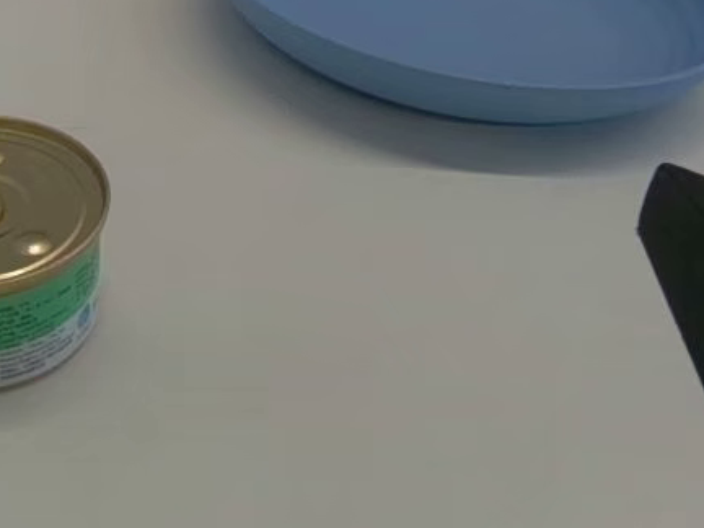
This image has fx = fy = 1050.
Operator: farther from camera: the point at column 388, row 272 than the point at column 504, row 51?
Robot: No
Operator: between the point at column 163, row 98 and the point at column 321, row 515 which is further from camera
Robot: The point at column 163, row 98
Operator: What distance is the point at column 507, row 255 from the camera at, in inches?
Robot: 12.1 in
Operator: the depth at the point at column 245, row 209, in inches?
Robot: 12.0 in
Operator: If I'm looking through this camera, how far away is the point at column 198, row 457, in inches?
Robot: 9.2 in
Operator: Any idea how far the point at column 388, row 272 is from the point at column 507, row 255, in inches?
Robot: 1.4 in
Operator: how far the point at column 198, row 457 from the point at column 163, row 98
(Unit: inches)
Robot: 5.9 in
